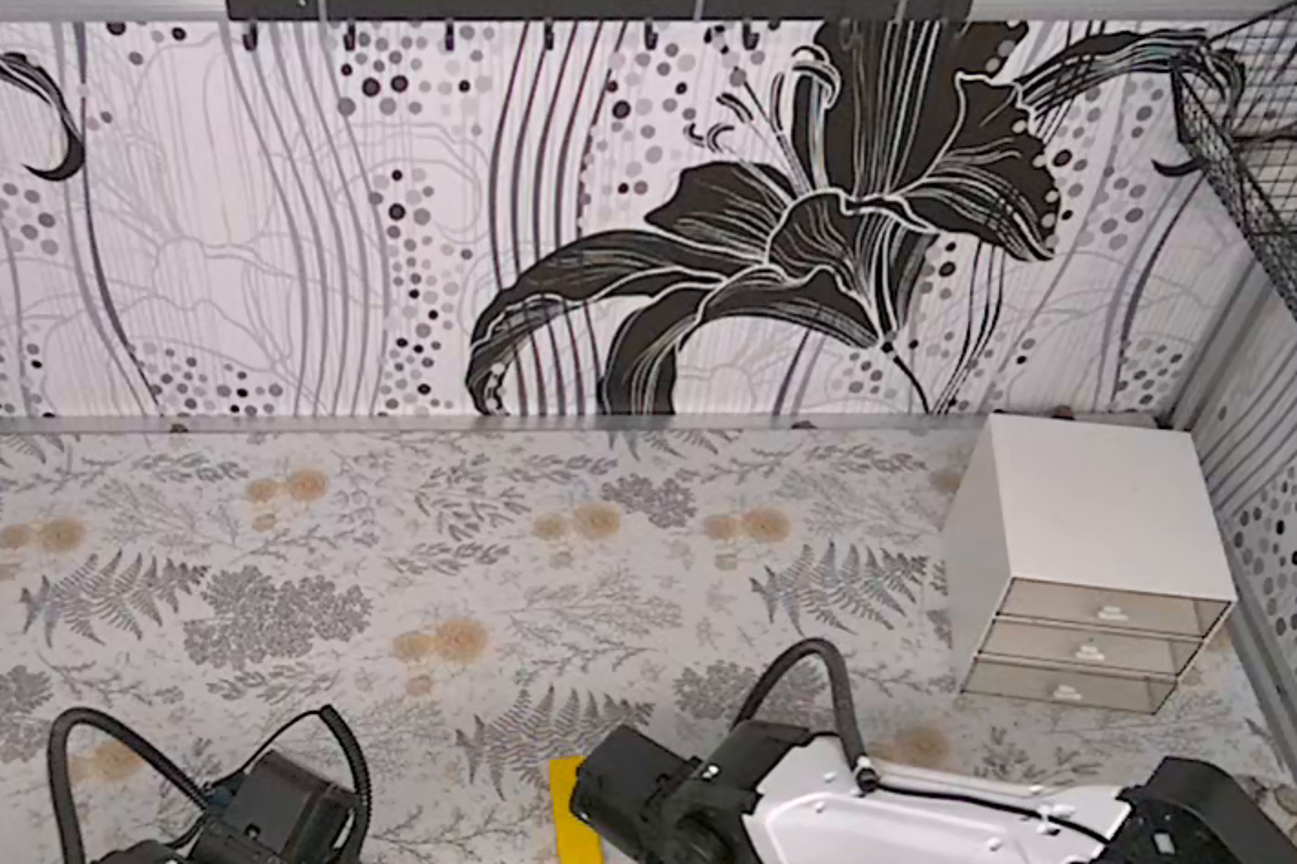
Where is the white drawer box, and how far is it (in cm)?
(1093, 583), 92.2 cm
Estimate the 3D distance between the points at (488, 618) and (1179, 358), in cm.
68.8
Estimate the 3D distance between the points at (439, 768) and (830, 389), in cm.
53.3
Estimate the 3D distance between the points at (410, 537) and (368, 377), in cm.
18.1
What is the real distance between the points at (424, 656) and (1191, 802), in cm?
64.9
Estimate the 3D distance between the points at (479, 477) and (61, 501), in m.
0.373
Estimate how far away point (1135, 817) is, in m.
0.526
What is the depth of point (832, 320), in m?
1.194
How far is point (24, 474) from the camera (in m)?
1.207
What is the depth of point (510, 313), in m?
1.191
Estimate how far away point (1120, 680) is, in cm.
99.9
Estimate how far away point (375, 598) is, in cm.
111.0
